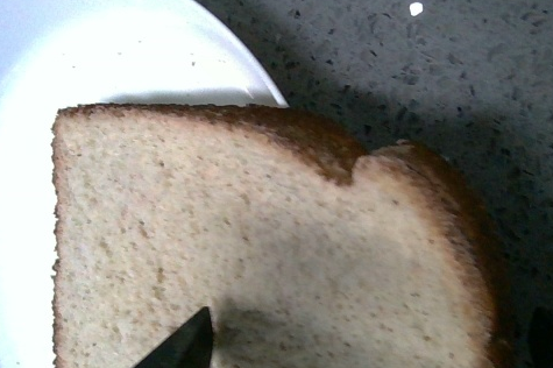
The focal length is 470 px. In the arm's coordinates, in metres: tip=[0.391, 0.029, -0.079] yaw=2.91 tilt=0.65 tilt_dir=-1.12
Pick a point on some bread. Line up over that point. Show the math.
Bread: at (342, 266)
Going straight down, the gripper lands at: (360, 320)
Error right in the picture ≈ 0.003 m
Error up in the picture ≈ 0.014 m
Picture right, in the arm's axes = (cos(yaw), sin(yaw)) = (cos(2.91), sin(2.91)) = (-0.973, 0.230)
Picture up, in the arm's axes = (-sin(yaw), cos(yaw)) = (-0.230, -0.973)
Move = error right * picture right + error up * picture up = 0.003 * (-0.973, 0.230) + 0.014 * (-0.230, -0.973) = (-0.006, -0.013) m
Target = tip + move = (0.391, 0.029) + (-0.006, -0.013) = (0.385, 0.016) m
Length of the move = sqrt((-0.006)^2 + (-0.013)^2) = 0.014 m
Lined up already (within 0.02 m)? 0.014 < 0.02, so yes
